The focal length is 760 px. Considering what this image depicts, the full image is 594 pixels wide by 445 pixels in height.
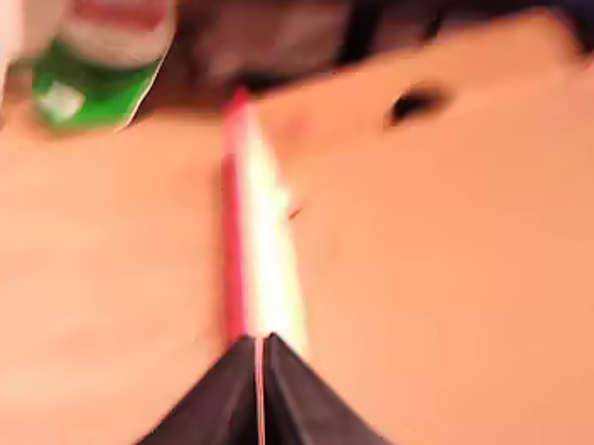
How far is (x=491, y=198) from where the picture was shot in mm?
411

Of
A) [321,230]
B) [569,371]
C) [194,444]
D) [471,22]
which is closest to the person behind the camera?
[194,444]

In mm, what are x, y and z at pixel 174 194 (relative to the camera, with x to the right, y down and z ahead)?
(-75, -17, 466)

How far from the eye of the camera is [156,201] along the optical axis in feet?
1.493

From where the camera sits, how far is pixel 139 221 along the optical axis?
0.430m

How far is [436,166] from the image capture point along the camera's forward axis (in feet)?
1.459

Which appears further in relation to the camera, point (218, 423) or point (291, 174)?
point (291, 174)

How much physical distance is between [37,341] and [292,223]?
0.161m

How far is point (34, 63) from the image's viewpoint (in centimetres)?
56.7

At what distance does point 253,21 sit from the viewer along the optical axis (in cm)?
64.2

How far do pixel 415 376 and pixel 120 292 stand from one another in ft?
0.479

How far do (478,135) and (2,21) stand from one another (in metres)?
0.366

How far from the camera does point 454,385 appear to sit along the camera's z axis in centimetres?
32.2

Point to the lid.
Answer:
[475,284]

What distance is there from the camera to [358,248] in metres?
0.401

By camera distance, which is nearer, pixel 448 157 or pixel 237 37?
pixel 448 157

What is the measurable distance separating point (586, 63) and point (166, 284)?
0.944ft

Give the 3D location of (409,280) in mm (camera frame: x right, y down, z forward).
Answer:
(54, 28, 374)
